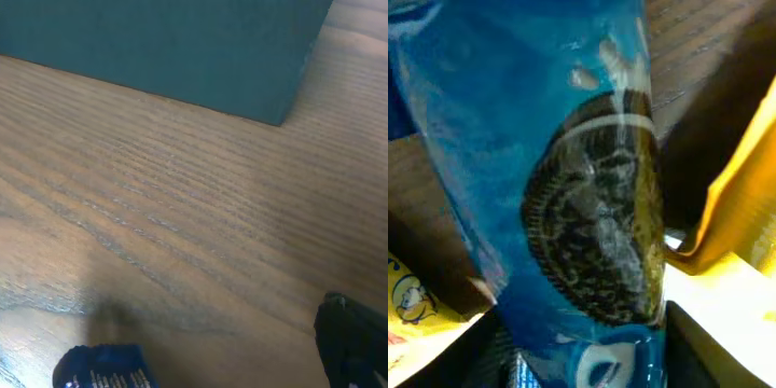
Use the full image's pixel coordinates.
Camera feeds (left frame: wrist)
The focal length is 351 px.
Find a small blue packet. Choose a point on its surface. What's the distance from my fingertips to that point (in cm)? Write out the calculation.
Where the fingertips would meet: at (143, 320), depth ≈ 9.5 cm
Small blue packet: at (110, 370), depth ≈ 11.7 cm
Forward = object depth - fingertip depth = 11.7 - 9.5 = 2.2 cm
Right of the fingertips ≈ -1.1 cm
Down from the fingertips ≈ 2.5 cm
Total distance = √(forward² + right² + down²) = √(2.2² + (-1.1)² + 2.5²) = 3.5 cm
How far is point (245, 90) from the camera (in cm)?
16.4
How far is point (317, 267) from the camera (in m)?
0.15
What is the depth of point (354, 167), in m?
0.17
